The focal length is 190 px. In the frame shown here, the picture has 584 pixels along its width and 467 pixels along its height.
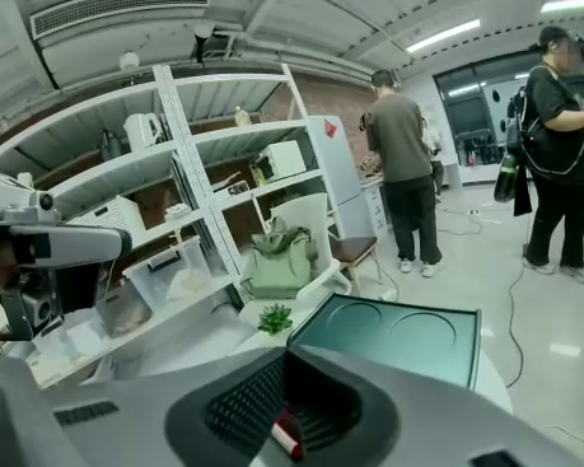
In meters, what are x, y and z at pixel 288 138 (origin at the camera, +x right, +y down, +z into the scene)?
(-0.031, -0.861, 1.648)

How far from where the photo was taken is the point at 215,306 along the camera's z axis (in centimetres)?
161.7

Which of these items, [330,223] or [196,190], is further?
[330,223]

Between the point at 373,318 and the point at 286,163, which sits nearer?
the point at 373,318

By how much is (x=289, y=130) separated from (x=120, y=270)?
1.70 meters

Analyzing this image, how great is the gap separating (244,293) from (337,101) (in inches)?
119.59

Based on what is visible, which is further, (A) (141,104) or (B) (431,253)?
(B) (431,253)

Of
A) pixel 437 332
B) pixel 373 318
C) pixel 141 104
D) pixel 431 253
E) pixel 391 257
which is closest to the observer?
pixel 437 332

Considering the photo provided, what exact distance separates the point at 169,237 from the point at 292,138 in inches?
52.24

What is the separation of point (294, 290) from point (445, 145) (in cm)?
423.7

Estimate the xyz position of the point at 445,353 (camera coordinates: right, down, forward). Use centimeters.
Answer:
(17.6, 13.1, 15.9)

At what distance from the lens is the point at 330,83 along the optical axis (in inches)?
101.85

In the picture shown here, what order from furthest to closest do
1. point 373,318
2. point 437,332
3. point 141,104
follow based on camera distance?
point 141,104 > point 373,318 > point 437,332

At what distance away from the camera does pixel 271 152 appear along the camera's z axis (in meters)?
1.31

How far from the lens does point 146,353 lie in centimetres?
117.2

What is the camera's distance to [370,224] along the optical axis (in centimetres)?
210.4

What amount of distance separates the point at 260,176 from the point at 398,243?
124.1cm

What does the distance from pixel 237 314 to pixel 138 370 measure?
3.001 ft

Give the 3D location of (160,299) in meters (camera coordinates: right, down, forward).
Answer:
(-0.685, 0.337, 0.843)

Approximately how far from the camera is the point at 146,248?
48.98 inches

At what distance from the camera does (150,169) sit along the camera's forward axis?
1.04 m

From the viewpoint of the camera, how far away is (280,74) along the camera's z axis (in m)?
2.06

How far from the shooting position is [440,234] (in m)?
1.82
